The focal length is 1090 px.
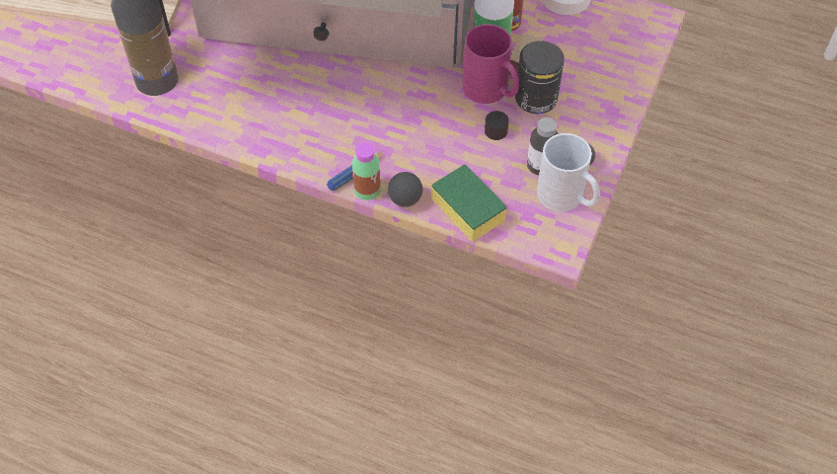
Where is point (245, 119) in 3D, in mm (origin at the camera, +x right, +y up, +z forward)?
(-298, 201, 1883)

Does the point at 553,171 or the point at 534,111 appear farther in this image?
the point at 534,111

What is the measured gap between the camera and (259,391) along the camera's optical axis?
93.19 inches

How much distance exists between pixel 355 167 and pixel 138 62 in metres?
0.43

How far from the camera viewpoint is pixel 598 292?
2.51 meters

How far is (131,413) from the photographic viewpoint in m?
2.34

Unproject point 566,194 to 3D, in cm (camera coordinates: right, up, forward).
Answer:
(23.4, 6.8, 173.7)

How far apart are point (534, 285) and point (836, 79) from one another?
104.2cm

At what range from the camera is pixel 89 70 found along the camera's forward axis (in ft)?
6.38

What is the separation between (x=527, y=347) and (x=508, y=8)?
0.86 metres

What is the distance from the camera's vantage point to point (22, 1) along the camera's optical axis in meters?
2.02

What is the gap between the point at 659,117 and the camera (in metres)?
2.79

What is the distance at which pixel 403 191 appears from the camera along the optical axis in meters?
1.74

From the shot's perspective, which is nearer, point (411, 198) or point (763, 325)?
point (411, 198)

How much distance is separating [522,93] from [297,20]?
0.41m

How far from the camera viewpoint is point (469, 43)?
6.122 ft

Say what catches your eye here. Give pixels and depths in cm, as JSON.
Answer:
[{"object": "mug", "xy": [488, 71], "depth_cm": 183.6}, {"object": "bottle", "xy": [366, 172], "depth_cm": 172.8}]
